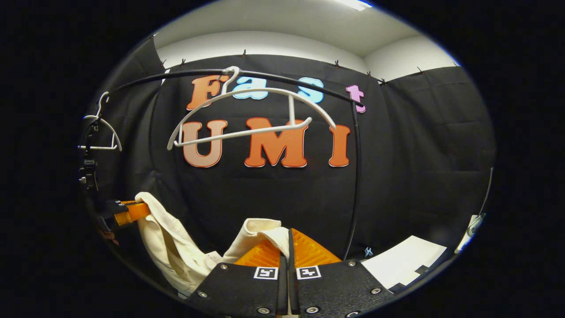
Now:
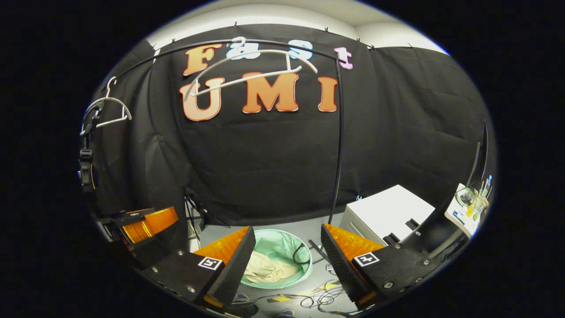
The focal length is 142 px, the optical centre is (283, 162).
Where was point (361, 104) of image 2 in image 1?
[375, 153]
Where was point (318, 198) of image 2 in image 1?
hidden
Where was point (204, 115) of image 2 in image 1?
[204, 161]
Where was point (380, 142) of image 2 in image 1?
[394, 193]
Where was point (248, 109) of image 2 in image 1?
[251, 162]
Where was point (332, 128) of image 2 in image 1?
[343, 185]
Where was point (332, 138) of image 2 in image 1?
[343, 195]
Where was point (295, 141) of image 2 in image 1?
[303, 199]
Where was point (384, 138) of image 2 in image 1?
[398, 188]
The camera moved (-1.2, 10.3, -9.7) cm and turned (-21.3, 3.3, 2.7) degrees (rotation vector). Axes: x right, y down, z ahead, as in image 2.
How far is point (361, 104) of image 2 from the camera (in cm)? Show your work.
Match in image 1: (375, 153)
Lens distortion: too large to triangulate
Estimated depth ≈ 99.1 cm
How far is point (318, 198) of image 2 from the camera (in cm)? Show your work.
Match in image 1: hidden, so can't triangulate
Estimated depth ≈ 129.4 cm
